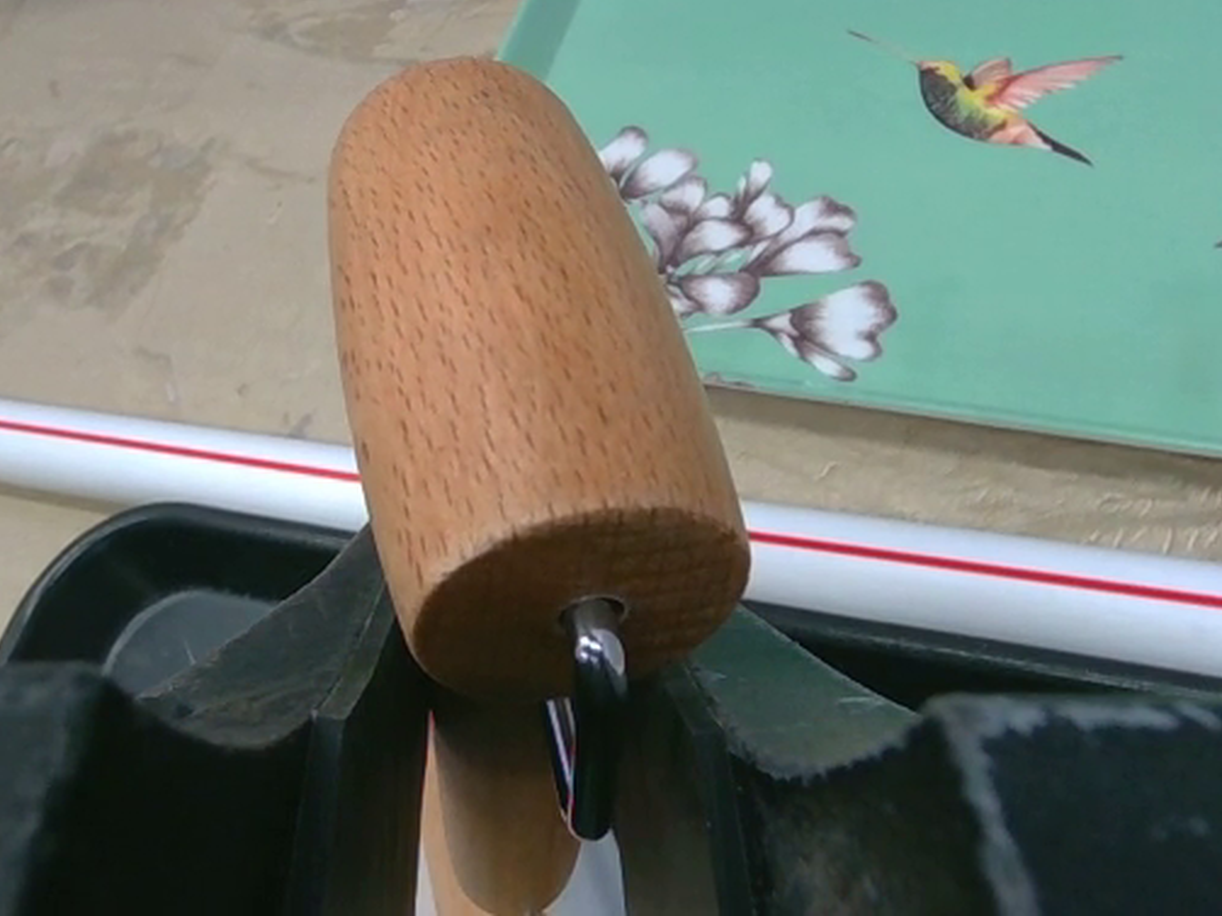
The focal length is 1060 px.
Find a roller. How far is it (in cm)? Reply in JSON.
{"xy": [557, 528], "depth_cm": 7.0}
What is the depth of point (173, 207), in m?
0.384
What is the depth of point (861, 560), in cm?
21.3
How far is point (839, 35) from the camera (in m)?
0.325
